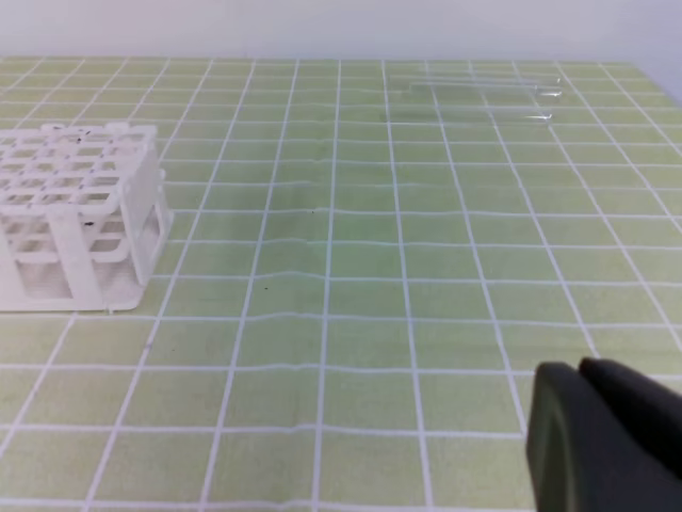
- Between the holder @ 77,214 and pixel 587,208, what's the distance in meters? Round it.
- 0.34m
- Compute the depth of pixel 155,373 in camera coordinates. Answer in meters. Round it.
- 0.33m
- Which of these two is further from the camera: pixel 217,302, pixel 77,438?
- pixel 217,302
